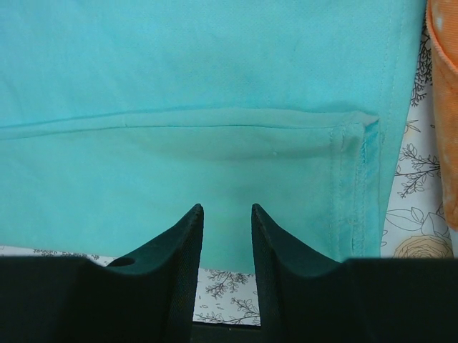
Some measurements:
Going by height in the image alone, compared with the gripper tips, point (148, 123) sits higher.
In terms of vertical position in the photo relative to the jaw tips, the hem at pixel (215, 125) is further up.
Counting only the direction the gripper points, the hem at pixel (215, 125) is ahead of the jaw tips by 72 millimetres.
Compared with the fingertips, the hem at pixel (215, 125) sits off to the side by 9 millimetres to the left.
